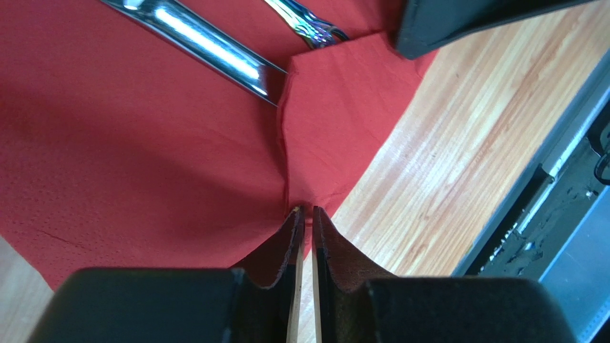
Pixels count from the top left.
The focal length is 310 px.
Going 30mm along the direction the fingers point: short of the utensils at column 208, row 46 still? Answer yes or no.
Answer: no
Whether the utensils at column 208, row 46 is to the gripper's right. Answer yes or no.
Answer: no
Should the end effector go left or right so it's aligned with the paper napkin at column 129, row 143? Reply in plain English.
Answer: From what I can see, left.
